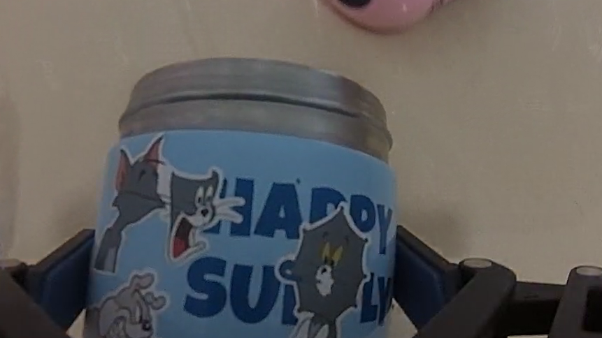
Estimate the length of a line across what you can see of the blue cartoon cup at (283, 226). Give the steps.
Real size: about 6.8 cm
Edge pixels: (97, 223), (395, 229)
Size in pixels = sqrt((395 - 97)^2 + (229 - 223)^2) = 298 px
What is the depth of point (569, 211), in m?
0.190
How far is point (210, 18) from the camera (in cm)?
29.0
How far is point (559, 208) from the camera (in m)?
0.192
